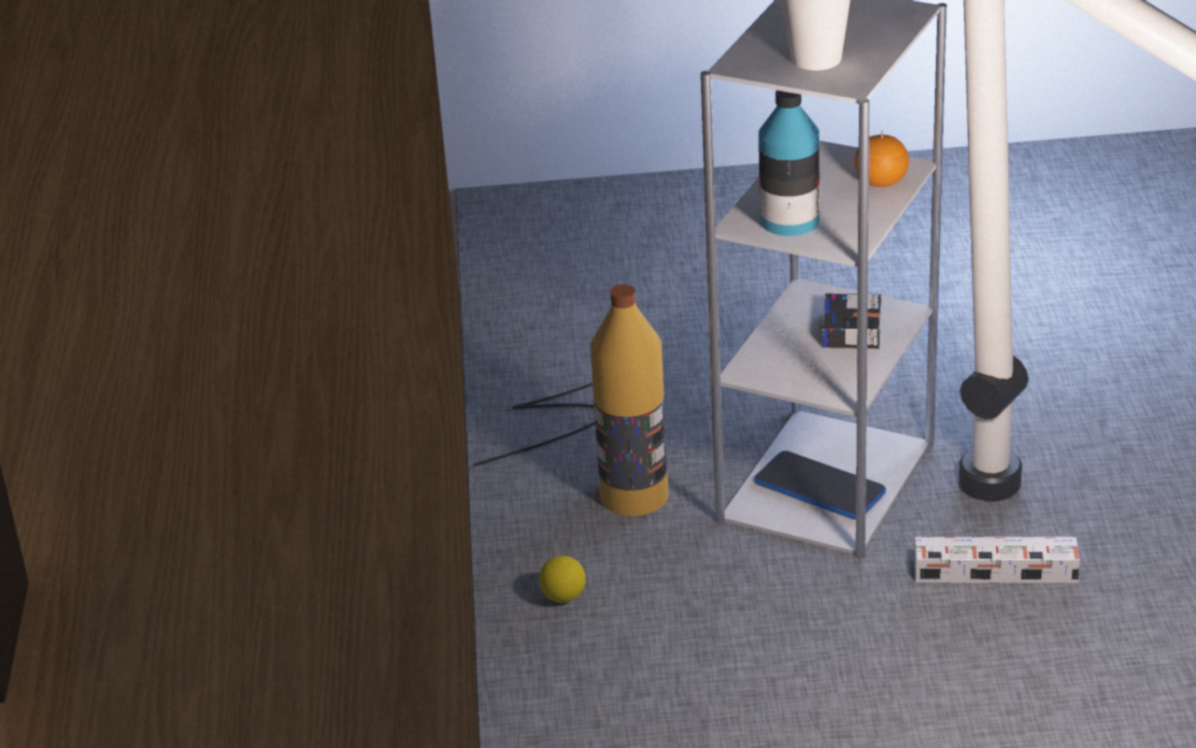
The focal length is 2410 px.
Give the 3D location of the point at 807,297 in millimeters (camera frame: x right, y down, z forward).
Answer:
(267, -97, 3069)

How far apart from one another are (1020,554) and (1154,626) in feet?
0.585

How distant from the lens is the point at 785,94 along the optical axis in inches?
107.24

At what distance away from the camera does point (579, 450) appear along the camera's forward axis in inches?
125.54

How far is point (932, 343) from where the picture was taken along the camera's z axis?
3.061 metres

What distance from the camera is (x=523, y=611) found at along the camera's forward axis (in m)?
2.920

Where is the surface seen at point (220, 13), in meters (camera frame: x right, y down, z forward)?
(-0.972, -0.928, 6.211)

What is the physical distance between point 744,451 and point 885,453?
0.605 feet

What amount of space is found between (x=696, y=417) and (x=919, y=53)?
81.1 centimetres

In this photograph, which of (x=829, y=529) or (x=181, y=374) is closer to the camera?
(x=829, y=529)

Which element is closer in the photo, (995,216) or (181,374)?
(995,216)

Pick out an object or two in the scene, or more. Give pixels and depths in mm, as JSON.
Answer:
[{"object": "ball", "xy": [562, 579], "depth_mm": 2895}, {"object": "box", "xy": [996, 559], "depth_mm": 2896}]

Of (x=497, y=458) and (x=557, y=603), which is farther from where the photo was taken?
(x=497, y=458)

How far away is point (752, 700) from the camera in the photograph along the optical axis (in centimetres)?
276.7

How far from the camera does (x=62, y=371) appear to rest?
15.968ft

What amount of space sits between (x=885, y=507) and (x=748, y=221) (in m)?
0.449

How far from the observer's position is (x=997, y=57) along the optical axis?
2.737 meters

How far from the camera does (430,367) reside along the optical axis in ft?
15.766
